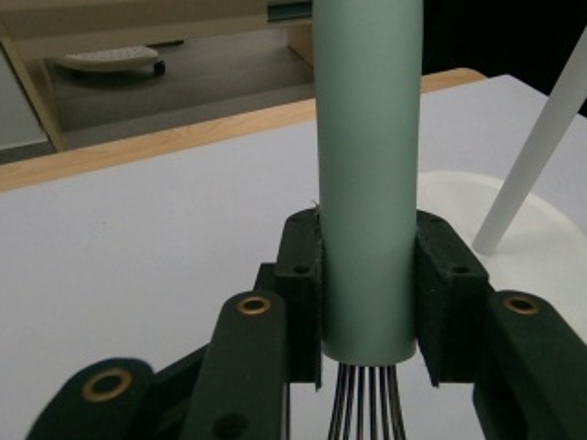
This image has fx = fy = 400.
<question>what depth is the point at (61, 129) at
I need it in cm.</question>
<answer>Its depth is about 149.9 cm.</answer>
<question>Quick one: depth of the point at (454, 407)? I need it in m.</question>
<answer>Roughly 0.249 m from the viewpoint.</answer>
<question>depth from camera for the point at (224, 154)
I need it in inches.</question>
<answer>17.0 in from the camera.</answer>
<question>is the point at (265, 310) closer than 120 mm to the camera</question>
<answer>yep</answer>
